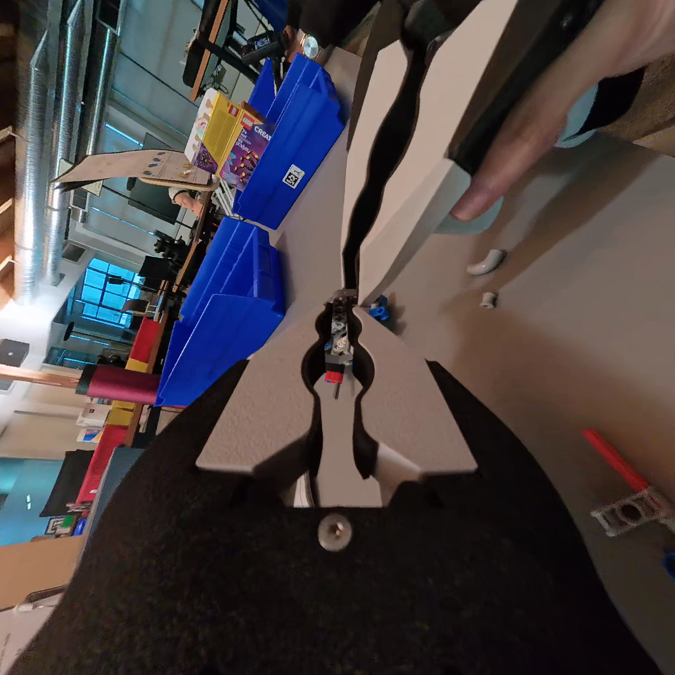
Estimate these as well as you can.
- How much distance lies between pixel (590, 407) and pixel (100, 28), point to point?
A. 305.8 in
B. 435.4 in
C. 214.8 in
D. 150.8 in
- A.
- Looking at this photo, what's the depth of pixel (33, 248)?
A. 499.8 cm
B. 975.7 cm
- A.
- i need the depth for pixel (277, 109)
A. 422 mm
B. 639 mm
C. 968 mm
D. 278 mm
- B.
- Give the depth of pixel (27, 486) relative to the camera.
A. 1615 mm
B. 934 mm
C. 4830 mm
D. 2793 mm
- C.
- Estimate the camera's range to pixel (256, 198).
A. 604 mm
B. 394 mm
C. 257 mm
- A.
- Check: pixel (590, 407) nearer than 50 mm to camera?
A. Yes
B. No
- B.
